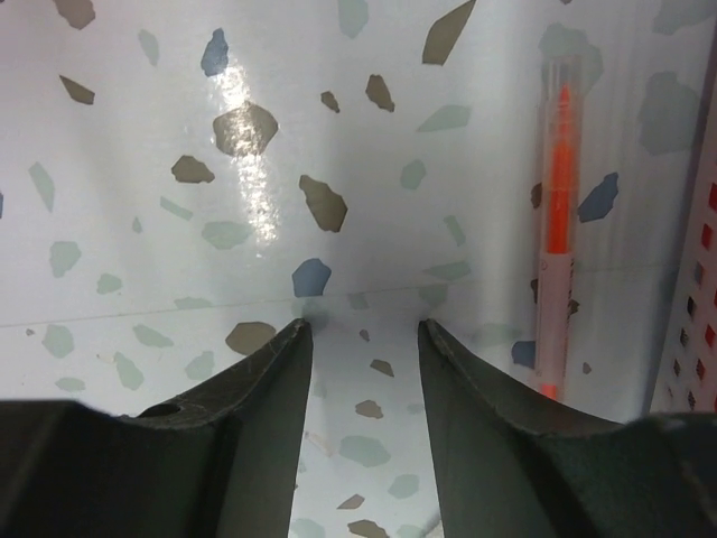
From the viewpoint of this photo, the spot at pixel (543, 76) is 116 mm away.
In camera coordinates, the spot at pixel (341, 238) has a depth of 139 mm.
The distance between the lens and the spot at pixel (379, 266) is 142 mm.
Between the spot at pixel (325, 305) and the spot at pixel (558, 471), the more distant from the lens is the spot at pixel (325, 305).
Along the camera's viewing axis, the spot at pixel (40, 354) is 165 mm out.
